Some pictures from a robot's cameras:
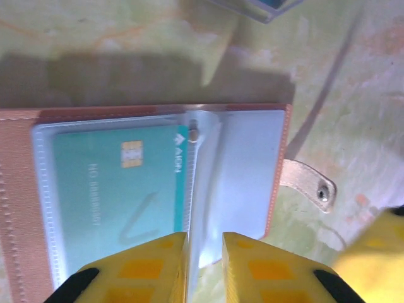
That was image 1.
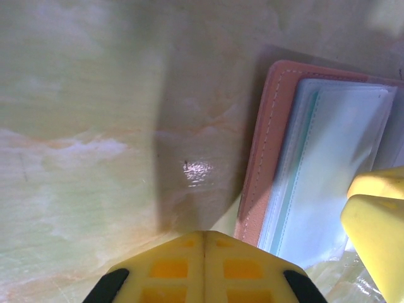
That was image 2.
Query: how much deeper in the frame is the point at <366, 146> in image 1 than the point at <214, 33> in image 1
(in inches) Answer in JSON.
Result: {"value_in": 6.8}
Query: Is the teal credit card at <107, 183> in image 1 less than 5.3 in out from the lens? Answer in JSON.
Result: {"value": true}
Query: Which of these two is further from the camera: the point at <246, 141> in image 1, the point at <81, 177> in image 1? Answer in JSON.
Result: {"value": "point at <246, 141> in image 1"}
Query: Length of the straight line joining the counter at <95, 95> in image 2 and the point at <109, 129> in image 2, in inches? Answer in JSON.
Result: {"value_in": 0.4}
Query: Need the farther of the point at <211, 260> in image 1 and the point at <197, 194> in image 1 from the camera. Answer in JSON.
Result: {"value": "point at <211, 260> in image 1"}
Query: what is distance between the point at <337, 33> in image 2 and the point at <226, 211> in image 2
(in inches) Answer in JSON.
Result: {"value_in": 3.2}
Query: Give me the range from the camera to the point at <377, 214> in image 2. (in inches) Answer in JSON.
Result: {"value_in": 3.6}
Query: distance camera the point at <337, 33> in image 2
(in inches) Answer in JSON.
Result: {"value_in": 3.7}
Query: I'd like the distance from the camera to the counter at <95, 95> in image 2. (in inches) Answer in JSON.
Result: {"value_in": 2.4}
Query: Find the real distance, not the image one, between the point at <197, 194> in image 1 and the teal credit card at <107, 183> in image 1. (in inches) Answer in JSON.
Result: {"value_in": 1.9}
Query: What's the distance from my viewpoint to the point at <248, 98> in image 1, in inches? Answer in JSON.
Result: {"value_in": 5.8}
